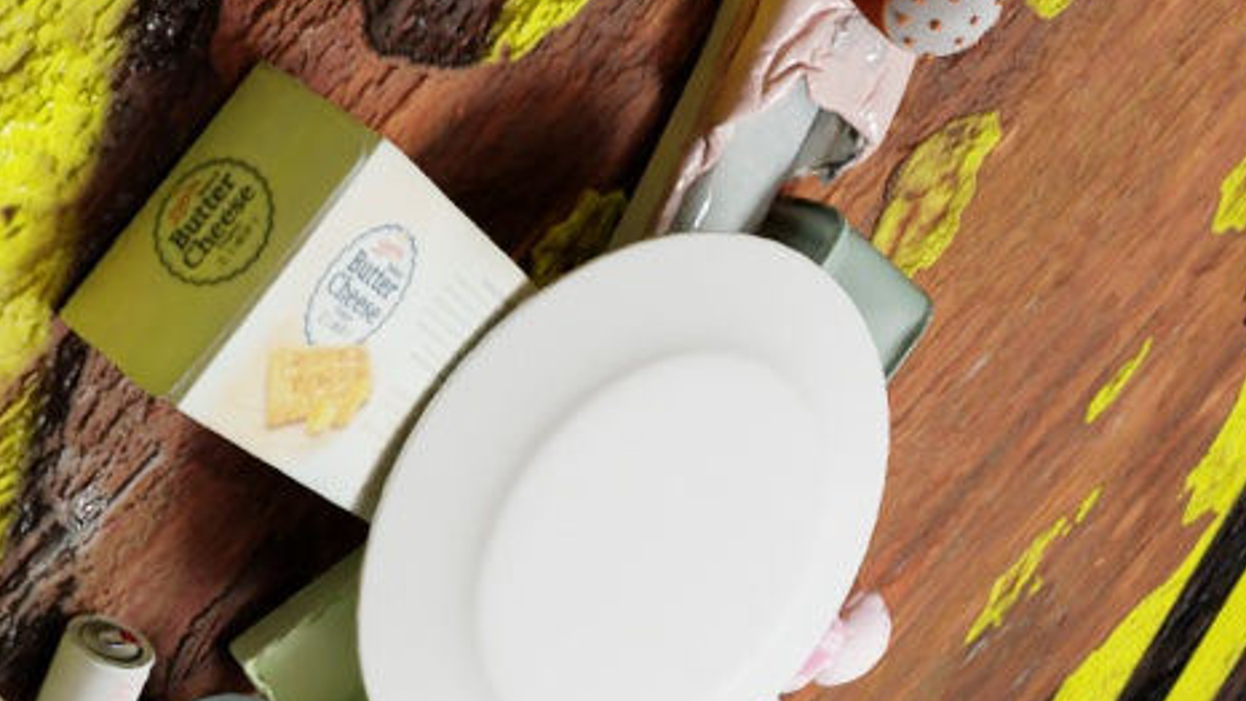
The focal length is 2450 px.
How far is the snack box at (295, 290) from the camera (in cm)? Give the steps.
Edge pixels: (160, 184), (440, 381)
True size ~ 11.6 cm
Size in the image = sqrt((440 - 160)**2 + (381 - 184)**2) = 342 px
Depth = focal length * true size / size in the image = 2450 * 11.6 / 342 = 83.1 cm
